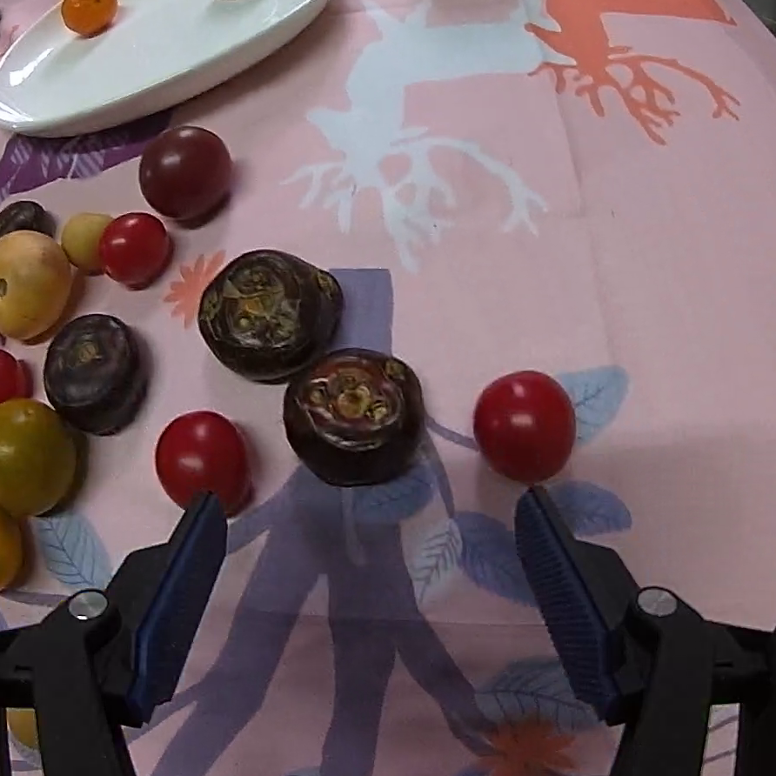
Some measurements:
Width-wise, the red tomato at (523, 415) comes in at 2.9 centimeters.
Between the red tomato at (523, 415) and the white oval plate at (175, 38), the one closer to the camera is the red tomato.
